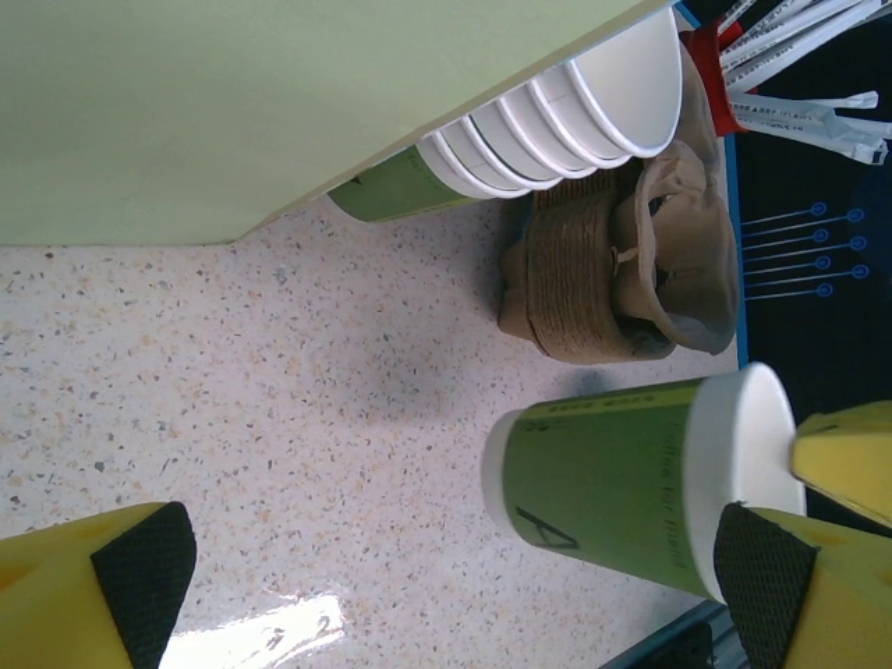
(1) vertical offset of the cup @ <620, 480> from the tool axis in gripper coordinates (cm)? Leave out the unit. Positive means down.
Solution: 5.6
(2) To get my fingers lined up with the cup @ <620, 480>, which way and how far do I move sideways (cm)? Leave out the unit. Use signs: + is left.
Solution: -5.7
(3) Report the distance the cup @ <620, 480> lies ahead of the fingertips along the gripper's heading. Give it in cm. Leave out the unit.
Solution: 7.6
